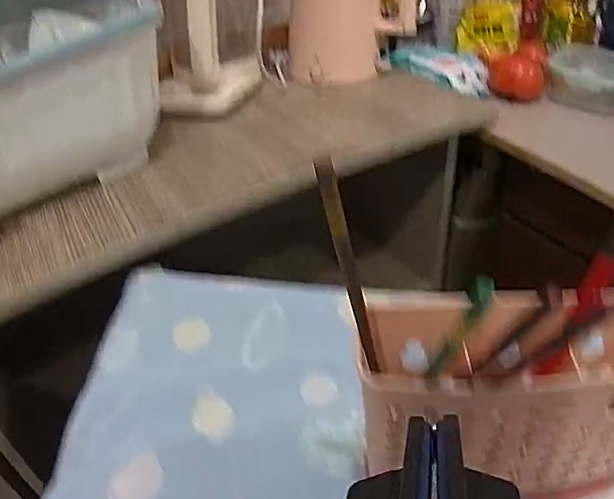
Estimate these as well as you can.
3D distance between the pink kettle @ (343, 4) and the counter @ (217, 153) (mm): 304
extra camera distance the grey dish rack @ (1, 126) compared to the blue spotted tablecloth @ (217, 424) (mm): 76
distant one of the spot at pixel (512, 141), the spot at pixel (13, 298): spot at pixel (512, 141)
